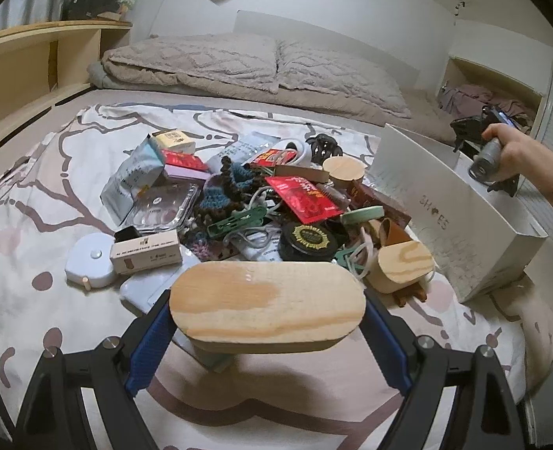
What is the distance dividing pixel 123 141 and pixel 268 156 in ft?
0.865

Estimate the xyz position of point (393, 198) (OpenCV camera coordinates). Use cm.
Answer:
(19.5, -4.5, 36.8)

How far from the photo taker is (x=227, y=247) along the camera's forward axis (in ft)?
0.702

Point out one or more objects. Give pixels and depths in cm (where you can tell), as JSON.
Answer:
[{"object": "patterned bedsheet", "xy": [25, 201]}, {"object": "white cardboard shoebox", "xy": [453, 209], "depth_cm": 24.8}]

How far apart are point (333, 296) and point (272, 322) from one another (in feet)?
0.094

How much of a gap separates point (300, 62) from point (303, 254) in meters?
0.955

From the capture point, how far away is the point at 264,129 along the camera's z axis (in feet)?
1.617

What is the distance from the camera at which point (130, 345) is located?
6.5 centimetres

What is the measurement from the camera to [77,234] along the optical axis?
185 millimetres

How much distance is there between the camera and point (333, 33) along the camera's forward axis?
96.9 centimetres

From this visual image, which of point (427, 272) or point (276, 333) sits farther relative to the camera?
point (427, 272)

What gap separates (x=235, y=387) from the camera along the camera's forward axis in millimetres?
128

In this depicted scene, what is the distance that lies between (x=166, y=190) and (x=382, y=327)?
0.231m

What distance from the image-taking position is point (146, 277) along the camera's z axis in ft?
0.534

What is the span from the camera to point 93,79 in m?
0.612

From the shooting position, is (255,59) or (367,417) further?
(255,59)

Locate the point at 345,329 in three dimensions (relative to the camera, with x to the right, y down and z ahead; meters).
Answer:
(0.029, 0.042, 0.089)

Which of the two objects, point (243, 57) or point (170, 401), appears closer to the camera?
point (170, 401)
